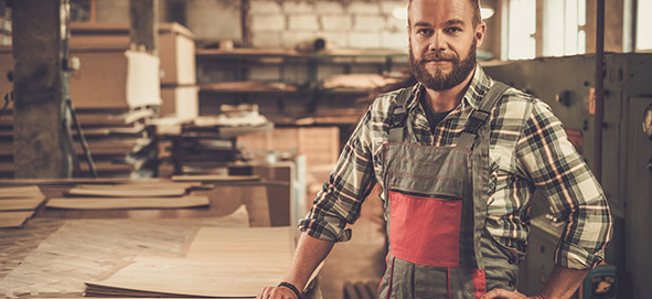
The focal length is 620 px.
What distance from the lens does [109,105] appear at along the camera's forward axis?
4.26 meters

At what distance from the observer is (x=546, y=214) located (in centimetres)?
289

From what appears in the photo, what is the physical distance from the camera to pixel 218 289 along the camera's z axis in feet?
4.77

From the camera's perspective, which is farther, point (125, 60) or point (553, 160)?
point (125, 60)

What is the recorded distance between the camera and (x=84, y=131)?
4.65 metres

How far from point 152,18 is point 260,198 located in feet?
13.3

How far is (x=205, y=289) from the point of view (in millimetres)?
1452

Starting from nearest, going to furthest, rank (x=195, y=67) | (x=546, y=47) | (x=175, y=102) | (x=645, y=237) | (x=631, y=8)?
1. (x=645, y=237)
2. (x=631, y=8)
3. (x=175, y=102)
4. (x=546, y=47)
5. (x=195, y=67)

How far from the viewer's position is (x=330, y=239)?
4.77 ft

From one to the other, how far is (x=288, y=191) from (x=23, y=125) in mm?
1488

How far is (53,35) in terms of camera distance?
3.31 meters

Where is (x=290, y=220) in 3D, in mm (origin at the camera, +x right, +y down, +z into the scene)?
(-195, 389, 3412)

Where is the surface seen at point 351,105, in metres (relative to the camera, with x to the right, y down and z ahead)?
(0.39, -0.68, 9.58)

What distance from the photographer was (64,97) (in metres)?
3.44

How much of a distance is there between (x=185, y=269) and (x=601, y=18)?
5.53 ft

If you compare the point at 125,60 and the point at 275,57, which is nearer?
the point at 125,60

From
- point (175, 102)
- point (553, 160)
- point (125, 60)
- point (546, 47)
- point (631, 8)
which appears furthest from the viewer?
point (546, 47)

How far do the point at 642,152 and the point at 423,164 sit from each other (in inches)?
52.4

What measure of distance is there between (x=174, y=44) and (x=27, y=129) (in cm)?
349

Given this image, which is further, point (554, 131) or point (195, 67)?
point (195, 67)

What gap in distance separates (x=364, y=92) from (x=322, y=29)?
1.40 meters

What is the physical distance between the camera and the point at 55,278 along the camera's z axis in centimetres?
158

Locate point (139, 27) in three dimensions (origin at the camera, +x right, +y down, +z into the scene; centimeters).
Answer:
(-180, -118, 597)
